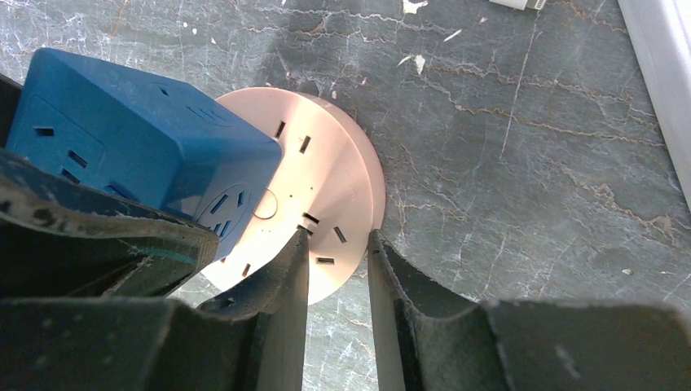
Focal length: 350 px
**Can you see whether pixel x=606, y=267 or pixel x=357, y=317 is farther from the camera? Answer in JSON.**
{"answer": "pixel x=357, y=317"}

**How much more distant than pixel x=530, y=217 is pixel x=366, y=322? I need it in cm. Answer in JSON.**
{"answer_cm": 3.1}

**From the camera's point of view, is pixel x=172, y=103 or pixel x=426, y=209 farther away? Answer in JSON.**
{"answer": "pixel x=426, y=209"}

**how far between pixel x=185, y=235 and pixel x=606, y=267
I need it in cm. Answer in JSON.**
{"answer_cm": 16.1}

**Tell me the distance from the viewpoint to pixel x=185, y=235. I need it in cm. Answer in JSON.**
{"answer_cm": 9.8}

